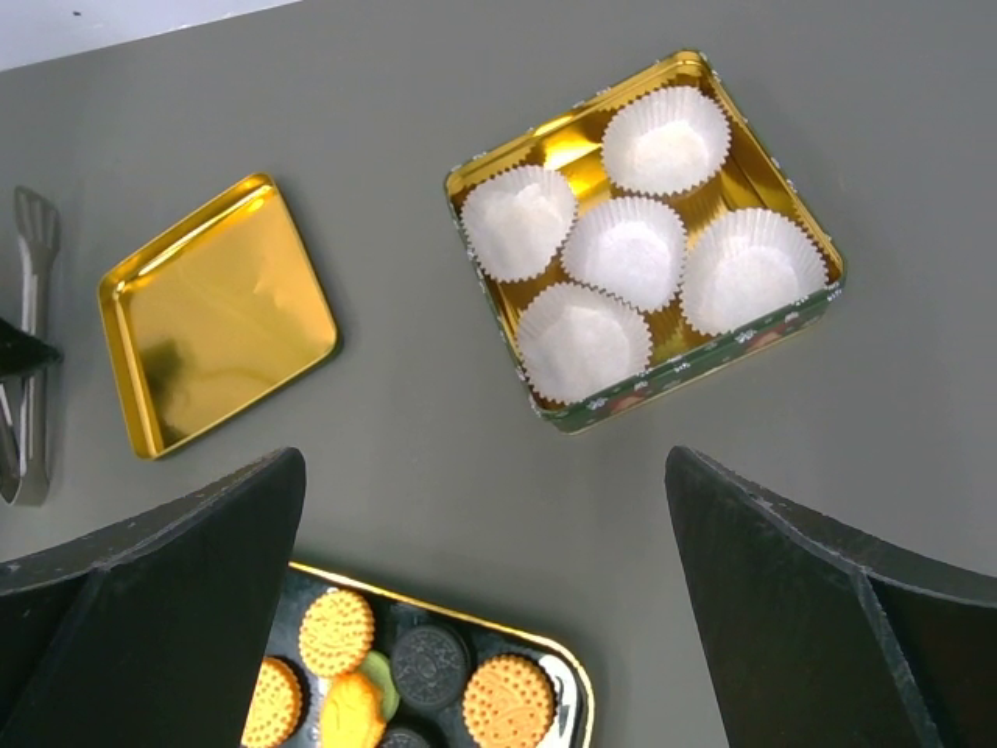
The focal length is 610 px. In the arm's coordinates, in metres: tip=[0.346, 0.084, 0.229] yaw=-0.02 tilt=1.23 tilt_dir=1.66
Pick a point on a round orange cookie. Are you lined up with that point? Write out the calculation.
Round orange cookie: pixel (510, 694)
Going straight down, the gripper lands at: (593, 538)
Error right in the picture: about -0.044 m
Error up in the picture: about -0.079 m
Picture right, in the arm's axes = (cos(yaw), sin(yaw)) = (cos(-0.02), sin(-0.02)) = (1.000, -0.020)
Picture up, in the arm's axes = (-sin(yaw), cos(yaw)) = (0.020, 1.000)
Move = error right * picture right + error up * picture up = -0.044 * (1.000, -0.020) + (-0.079) * (0.020, 1.000) = (-0.046, -0.078) m
New position = tip + move = (0.346, 0.084) + (-0.046, -0.078) = (0.300, 0.006) m
Length of the move = sqrt((-0.046)^2 + (-0.078)^2) = 0.091 m
Lined up (within 0.02 m)? 0.091 >= 0.02, so no
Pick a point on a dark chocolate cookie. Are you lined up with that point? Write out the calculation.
Dark chocolate cookie: pixel (430, 666)
Going straight down, the gripper lands at: (593, 538)
Error right in the picture: about -0.089 m
Error up in the picture: about -0.067 m
Picture right, in the arm's axes = (cos(yaw), sin(yaw)) = (cos(-0.02), sin(-0.02)) = (1.000, -0.020)
Picture up, in the arm's axes = (-sin(yaw), cos(yaw)) = (0.020, 1.000)
Move = error right * picture right + error up * picture up = -0.089 * (1.000, -0.020) + (-0.067) * (0.020, 1.000) = (-0.090, -0.065) m
New position = tip + move = (0.346, 0.084) + (-0.090, -0.065) = (0.256, 0.019) m
Length of the move = sqrt((-0.090)^2 + (-0.065)^2) = 0.111 m
Lined up (within 0.02 m)? 0.111 >= 0.02, so no
